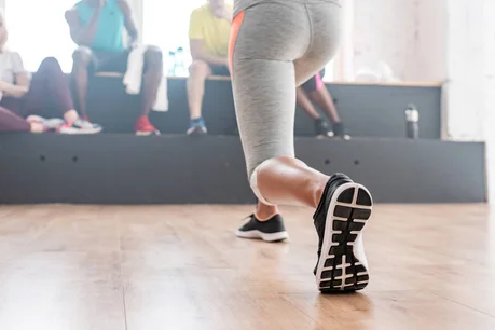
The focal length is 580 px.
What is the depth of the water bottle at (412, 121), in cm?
356.6
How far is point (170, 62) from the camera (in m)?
4.207
